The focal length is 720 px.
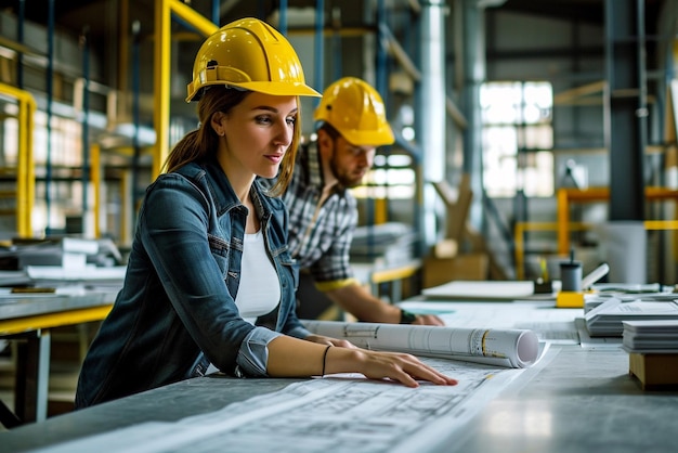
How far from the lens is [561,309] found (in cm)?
240

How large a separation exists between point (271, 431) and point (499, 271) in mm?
8516

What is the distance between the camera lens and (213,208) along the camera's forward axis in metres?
1.47

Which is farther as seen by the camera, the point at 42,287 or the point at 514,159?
the point at 514,159

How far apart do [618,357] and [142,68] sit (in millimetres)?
13049

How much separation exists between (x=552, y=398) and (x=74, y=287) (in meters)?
1.89

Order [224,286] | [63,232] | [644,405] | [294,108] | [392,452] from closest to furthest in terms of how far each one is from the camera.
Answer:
[392,452]
[644,405]
[224,286]
[294,108]
[63,232]

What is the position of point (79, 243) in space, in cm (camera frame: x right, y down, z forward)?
(-102, 7, 285)

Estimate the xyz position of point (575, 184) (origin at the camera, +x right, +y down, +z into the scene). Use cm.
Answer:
(262, -46, 800)

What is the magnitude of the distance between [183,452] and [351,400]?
0.34m

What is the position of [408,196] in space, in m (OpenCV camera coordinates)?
(1.37, -0.58, 14.13)

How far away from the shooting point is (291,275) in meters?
1.76

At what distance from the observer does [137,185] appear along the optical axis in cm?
624

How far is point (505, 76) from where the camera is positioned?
15148mm

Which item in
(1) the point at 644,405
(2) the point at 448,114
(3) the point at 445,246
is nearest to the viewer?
(1) the point at 644,405

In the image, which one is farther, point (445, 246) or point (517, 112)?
point (517, 112)

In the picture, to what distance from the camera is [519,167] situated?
11.2 metres

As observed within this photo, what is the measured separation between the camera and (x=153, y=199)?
1372 millimetres

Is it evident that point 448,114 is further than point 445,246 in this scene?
Yes

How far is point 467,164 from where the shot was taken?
11422mm

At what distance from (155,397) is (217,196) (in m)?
0.53

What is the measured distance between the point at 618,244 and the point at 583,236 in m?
9.09

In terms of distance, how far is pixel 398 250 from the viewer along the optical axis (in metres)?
6.13
